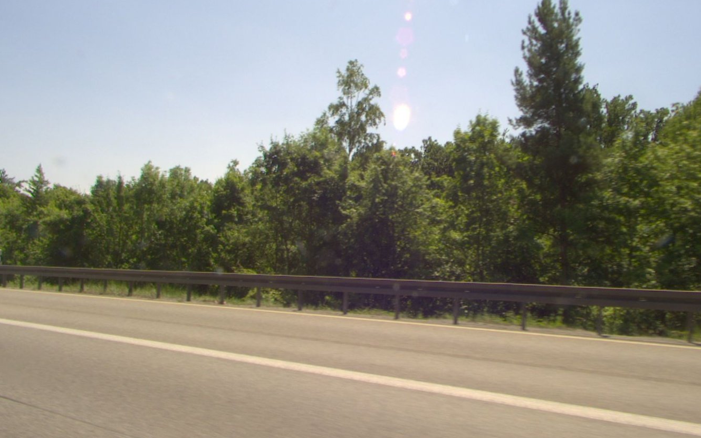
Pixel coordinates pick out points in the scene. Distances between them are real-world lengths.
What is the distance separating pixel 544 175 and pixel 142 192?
18.9 meters

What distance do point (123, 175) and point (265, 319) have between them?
20.1m

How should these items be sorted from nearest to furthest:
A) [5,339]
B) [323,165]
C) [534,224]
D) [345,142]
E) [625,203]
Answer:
[5,339]
[625,203]
[534,224]
[323,165]
[345,142]

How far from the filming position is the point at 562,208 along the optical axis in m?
18.5

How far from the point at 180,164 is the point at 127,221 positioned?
4.66 m

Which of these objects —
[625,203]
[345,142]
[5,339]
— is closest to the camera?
[5,339]

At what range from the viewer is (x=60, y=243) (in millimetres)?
27557

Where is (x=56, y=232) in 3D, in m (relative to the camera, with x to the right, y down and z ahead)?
(-14.65, 0.68, 26.76)

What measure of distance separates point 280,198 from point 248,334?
44.2ft

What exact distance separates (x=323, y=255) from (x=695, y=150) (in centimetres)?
1458

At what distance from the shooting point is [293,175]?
2113 centimetres

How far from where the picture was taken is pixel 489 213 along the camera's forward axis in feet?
58.9

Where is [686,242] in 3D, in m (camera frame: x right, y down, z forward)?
(9.00, 0.59, 13.36)

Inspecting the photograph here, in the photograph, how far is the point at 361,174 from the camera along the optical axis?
879 inches

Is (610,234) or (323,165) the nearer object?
(610,234)

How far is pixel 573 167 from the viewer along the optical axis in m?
17.0

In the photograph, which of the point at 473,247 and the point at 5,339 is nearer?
the point at 5,339

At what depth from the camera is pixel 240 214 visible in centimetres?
2850

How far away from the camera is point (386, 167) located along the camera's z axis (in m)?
19.8

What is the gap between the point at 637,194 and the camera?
15225mm

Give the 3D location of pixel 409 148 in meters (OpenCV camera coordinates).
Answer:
(5.93, -6.78, 51.65)

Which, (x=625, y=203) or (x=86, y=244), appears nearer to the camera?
(x=625, y=203)

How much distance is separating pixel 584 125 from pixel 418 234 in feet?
23.2
